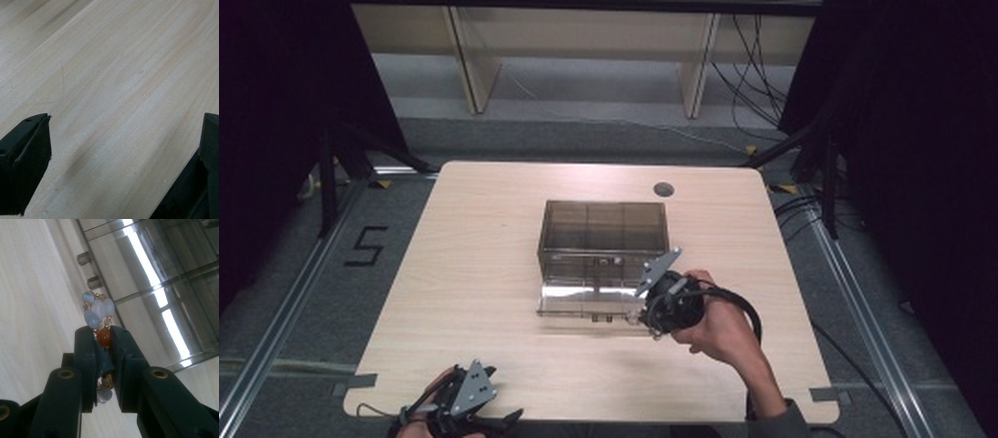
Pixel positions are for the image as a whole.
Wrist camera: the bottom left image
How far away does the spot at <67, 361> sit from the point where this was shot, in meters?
approximately 0.084 meters
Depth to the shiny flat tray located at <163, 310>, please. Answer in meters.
approximately 0.235 meters
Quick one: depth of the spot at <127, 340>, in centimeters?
approximately 9.1 centimeters
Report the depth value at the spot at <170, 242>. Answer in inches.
approximately 9.8 inches
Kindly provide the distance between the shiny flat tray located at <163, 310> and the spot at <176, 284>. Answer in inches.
approximately 1.4 inches
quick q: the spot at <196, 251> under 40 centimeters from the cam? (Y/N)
Y
